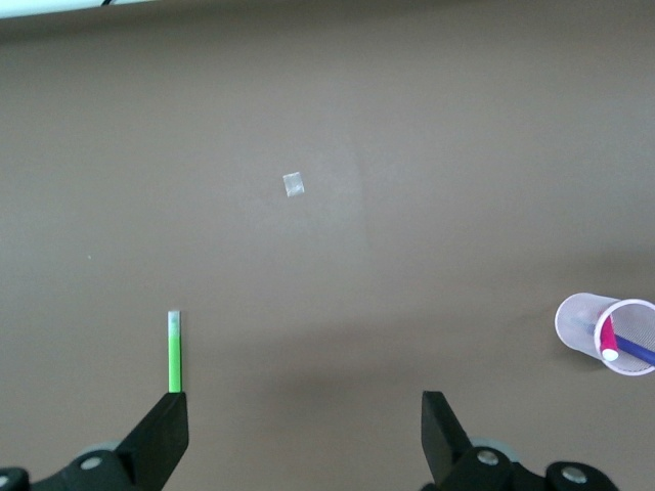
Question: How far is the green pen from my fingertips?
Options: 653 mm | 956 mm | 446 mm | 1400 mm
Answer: 446 mm

